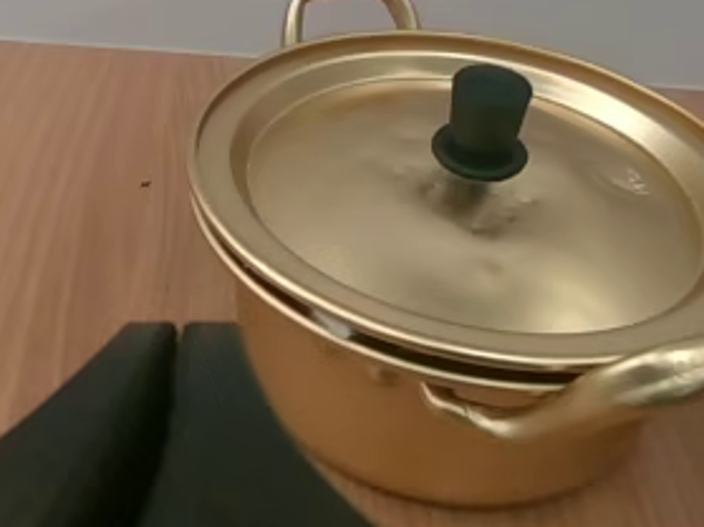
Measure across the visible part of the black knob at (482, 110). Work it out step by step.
Physical size ≈ 3.4 cm
Edge pixels: (476, 182), (486, 64)
Apparent size = sqrt((486 - 476)^2 + (182 - 64)^2) = 118 px
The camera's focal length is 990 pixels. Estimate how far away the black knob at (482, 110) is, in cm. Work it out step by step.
Distance = focal length * physical size / apparent size = 990 * 3.4 / 118 = 28.5 cm
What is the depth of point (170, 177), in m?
0.40
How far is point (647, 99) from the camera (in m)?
0.33
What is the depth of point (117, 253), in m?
0.36
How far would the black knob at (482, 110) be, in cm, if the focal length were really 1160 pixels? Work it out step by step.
Distance = focal length * physical size / apparent size = 1160 * 3.4 / 118 = 33.4 cm
